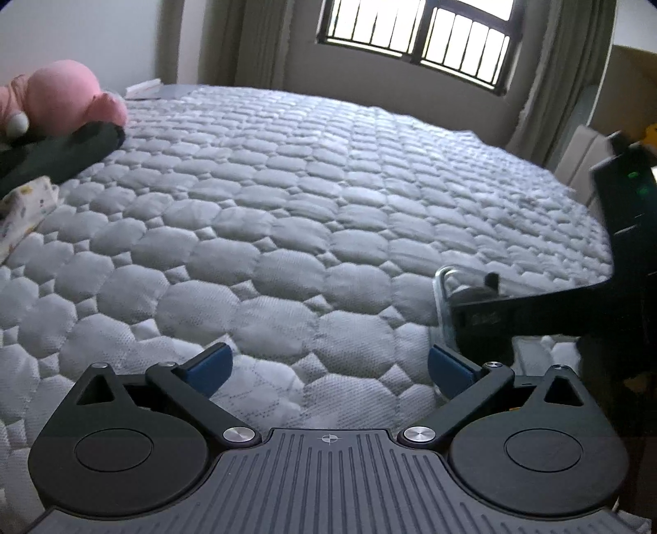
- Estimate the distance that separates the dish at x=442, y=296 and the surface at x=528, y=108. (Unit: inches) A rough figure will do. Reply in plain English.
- Just about 82 in.
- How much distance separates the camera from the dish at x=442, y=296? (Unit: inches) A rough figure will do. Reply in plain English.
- It's about 10 in away.
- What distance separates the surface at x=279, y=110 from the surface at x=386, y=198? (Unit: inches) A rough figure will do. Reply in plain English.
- Looks like 22 in.
